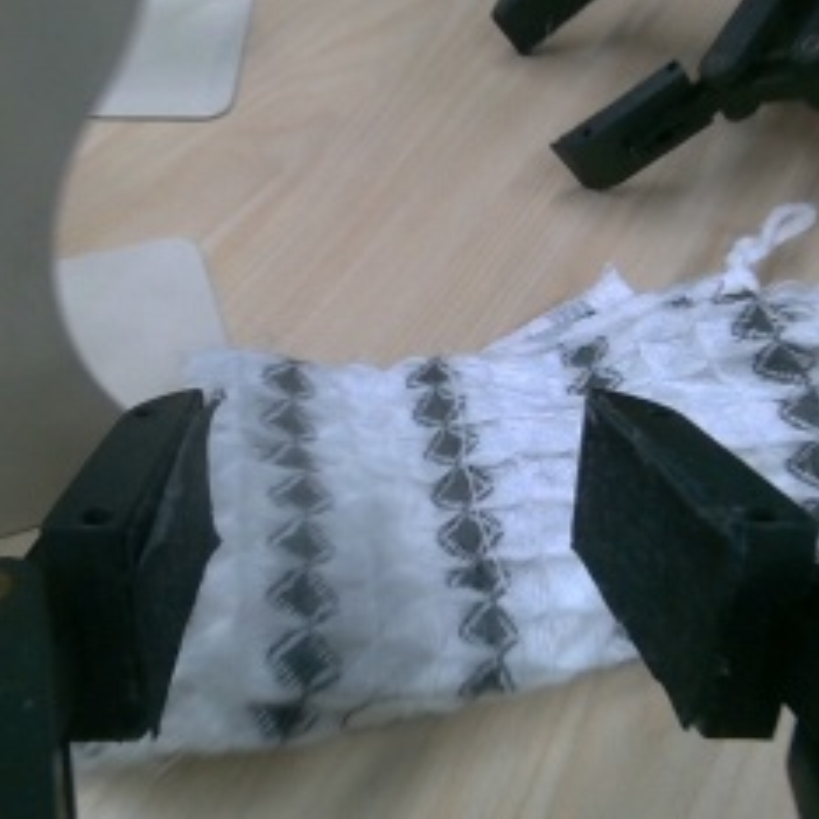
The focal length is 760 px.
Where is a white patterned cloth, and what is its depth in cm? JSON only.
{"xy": [400, 600], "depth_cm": 15.7}
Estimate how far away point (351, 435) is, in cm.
17.8
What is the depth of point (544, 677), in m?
0.154
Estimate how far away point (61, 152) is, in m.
0.107
